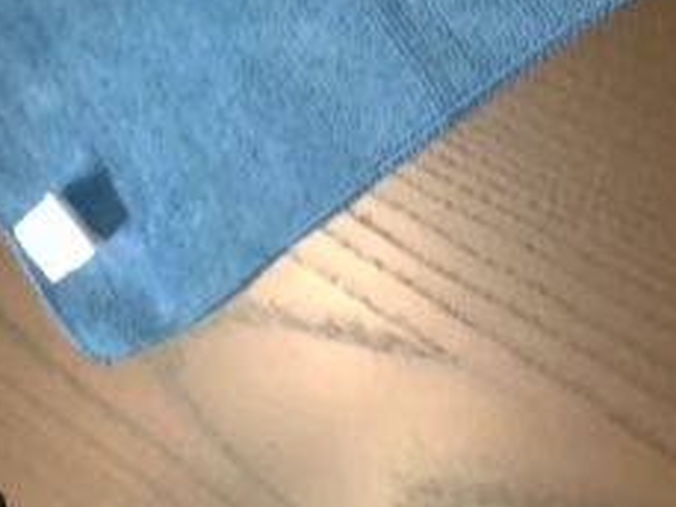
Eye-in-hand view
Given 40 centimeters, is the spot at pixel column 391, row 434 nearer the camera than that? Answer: yes
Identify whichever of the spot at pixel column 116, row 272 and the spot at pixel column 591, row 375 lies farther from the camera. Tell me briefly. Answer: That would be the spot at pixel column 116, row 272.
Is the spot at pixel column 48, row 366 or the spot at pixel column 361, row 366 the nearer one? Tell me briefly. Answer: Looks like the spot at pixel column 361, row 366.
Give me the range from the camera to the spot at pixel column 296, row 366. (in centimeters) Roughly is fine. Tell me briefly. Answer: Around 28 centimeters.
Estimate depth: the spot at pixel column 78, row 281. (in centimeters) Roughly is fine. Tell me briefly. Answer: I'd say 30 centimeters.
